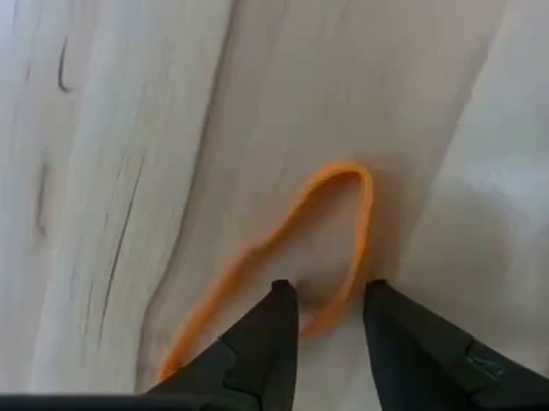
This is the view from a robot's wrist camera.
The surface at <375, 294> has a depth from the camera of 96 mm.
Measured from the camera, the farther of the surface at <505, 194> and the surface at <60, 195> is the surface at <60, 195>.
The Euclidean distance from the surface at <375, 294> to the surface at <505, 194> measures 34 mm.
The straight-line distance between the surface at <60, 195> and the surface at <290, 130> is 60 mm.
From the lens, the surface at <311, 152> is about 98 mm away.
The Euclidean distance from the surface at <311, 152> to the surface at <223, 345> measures 46 mm.
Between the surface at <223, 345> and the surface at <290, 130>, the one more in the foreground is the surface at <223, 345>.
